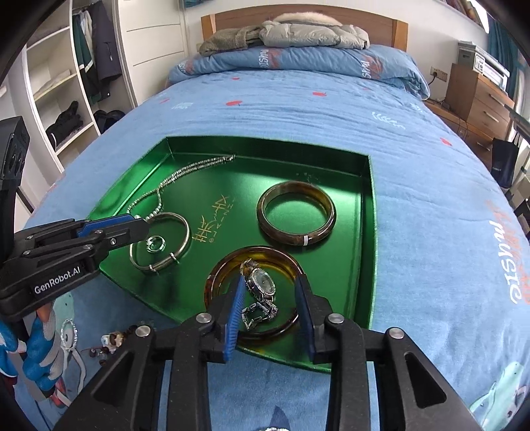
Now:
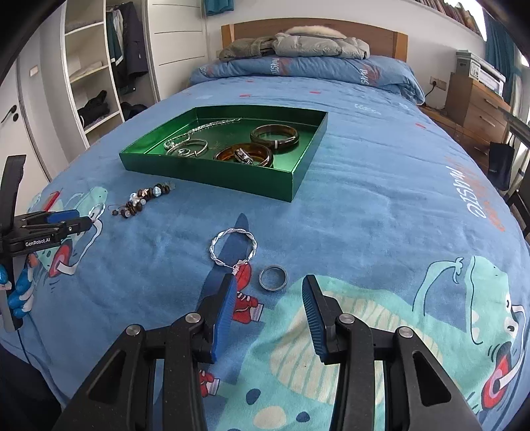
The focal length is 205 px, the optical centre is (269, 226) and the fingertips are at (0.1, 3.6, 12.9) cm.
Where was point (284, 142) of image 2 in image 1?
[317, 235]
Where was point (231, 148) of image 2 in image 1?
[233, 258]
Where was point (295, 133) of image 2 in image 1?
[328, 204]
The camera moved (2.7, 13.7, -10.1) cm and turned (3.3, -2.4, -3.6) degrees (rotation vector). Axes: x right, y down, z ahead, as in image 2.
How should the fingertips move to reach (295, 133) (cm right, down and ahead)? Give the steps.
In image 1: (328, 204)
Lens distortion: too large to triangulate
Depth by eye ≈ 28.9 cm
Right of the camera ≈ 3.9 cm
Down from the camera ≈ -14.2 cm
Offset = (right, down, depth) - fingertips = (3.9, -14.2, 28.9) - (0.1, 3.6, 12.9) = (3.8, -17.8, 16.0) cm
Would closing now pinch that exact spot? no
